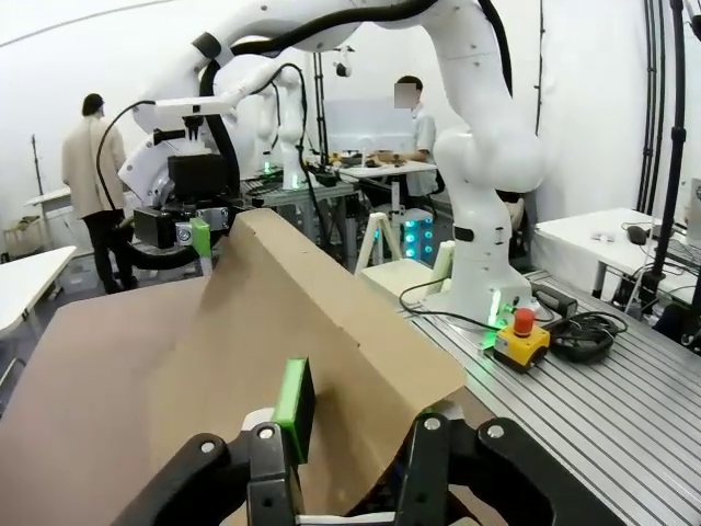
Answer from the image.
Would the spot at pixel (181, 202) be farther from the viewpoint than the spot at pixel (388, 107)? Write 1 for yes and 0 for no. 0
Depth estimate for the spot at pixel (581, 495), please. 0.08 meters
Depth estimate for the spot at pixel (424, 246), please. 2.88 meters
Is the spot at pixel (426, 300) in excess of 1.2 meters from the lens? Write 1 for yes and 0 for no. 0
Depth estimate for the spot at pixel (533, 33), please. 2.30 meters
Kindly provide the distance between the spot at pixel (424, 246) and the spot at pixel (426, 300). 2.02 meters
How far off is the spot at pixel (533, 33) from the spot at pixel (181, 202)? 2.93 meters
